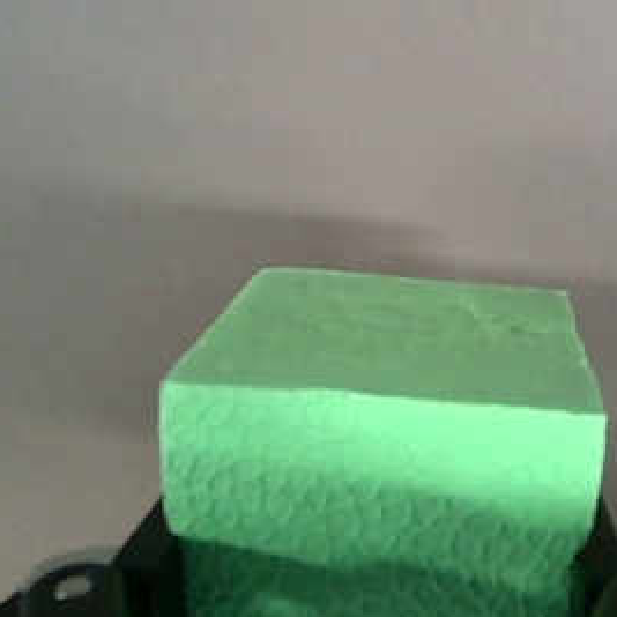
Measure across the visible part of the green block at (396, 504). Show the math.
Physical size: about 6.0 cm
Edges: (165, 504), (595, 504)
Size in the image = 595 - 165 = 430 px
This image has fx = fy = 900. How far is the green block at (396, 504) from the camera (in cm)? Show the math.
Depth = focal length * physical size / size in the image = 900 * 6.0 / 430 = 12.6 cm
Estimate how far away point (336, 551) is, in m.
0.12
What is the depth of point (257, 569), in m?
0.13
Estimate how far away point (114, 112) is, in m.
0.23
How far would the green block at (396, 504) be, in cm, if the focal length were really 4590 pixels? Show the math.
Depth = focal length * physical size / size in the image = 4590 * 6.0 / 430 = 64.0 cm
